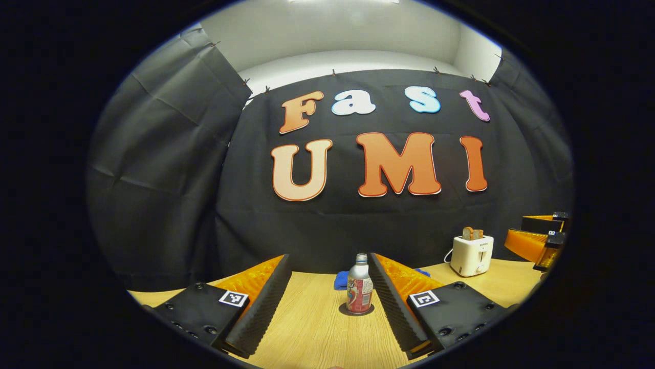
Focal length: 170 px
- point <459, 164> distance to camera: 576 mm.
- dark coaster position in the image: <342, 309>
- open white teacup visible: N.
